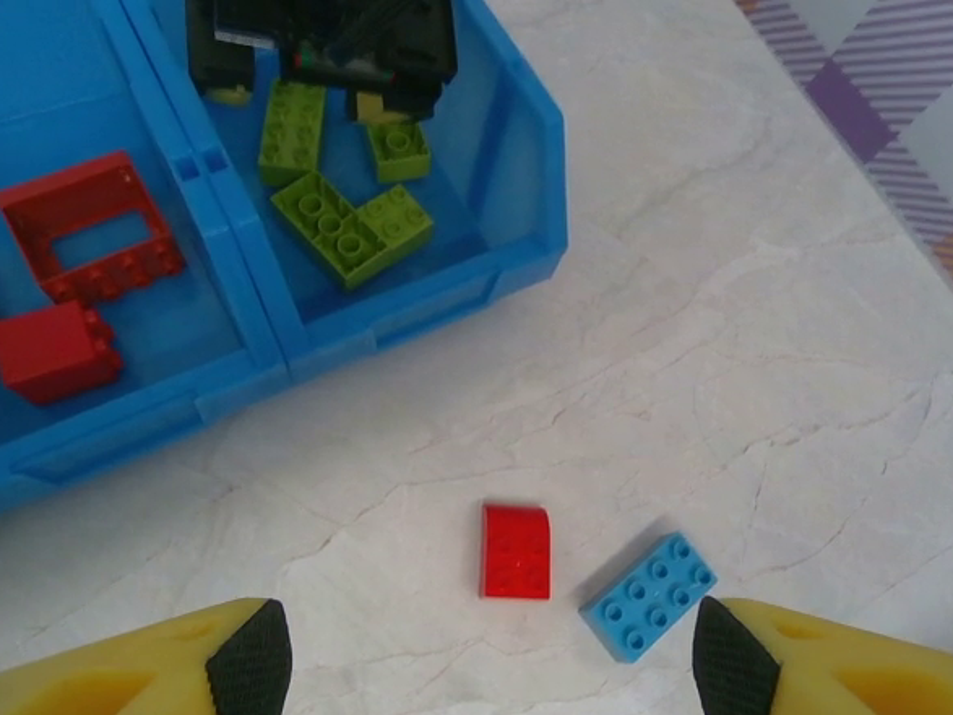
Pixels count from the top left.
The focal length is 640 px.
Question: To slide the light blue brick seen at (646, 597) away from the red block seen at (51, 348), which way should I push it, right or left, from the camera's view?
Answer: right

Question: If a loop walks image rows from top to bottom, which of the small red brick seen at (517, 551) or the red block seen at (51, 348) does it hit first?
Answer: the red block

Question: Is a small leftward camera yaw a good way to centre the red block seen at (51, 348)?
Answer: yes

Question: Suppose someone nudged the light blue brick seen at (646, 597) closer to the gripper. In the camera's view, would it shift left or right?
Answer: left

